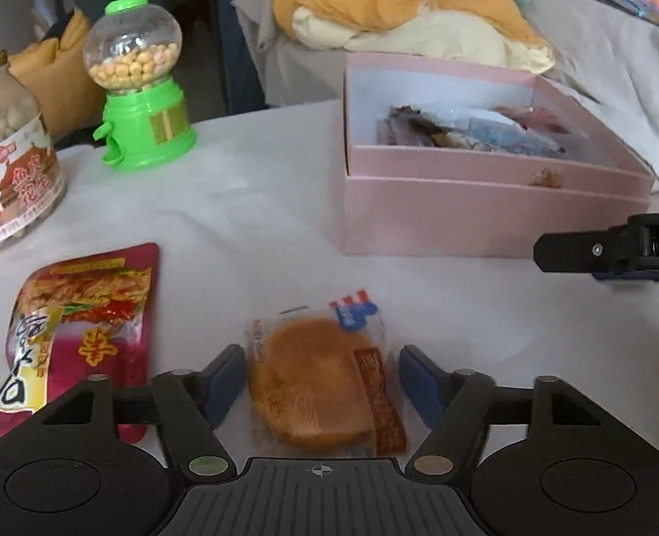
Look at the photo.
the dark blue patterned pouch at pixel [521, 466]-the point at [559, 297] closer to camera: no dark blue patterned pouch in view
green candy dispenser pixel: [141, 84]
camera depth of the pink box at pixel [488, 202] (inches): 7.3
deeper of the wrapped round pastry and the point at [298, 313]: point at [298, 313]
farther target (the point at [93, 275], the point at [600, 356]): point at [93, 275]
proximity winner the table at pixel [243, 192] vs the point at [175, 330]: point at [175, 330]
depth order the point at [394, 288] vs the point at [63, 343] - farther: point at [394, 288]
